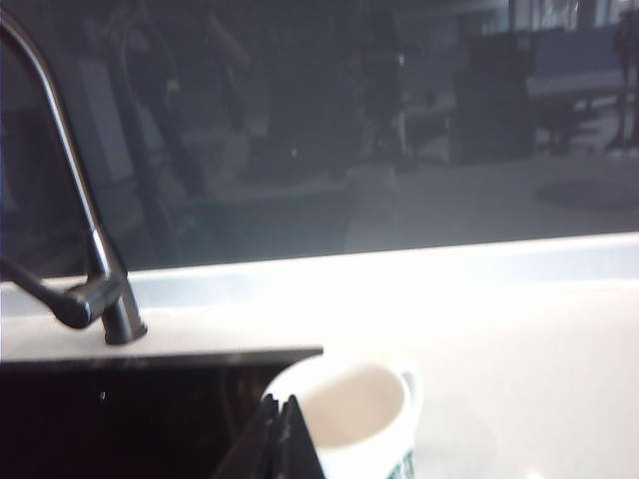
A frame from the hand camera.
State how much farther from the camera point (257, 368) is than the mug at (358, 409). [millimeters] Leave out the unit.
165
State how much farther from the camera point (609, 345) is than point (368, 377). [millimeters] Leave out the unit.
125
State how much farther from the camera point (179, 199) is than point (419, 33). [millimeters] Leave out the unit.
102
Using depth, how far is the mug at (358, 409) from point (179, 199)? [millimeters] Leave out the unit.
374
I need the actual distance from point (257, 368) to point (419, 33), not the on-screen one. [millimeters] Leave out the unit.
373
How far apart are point (609, 345) and point (368, 377) in real space, point to point? [millimeters] Leave out the unit.
261
Find the depth of point (546, 271). [millimeters] Leave out the unit.
510
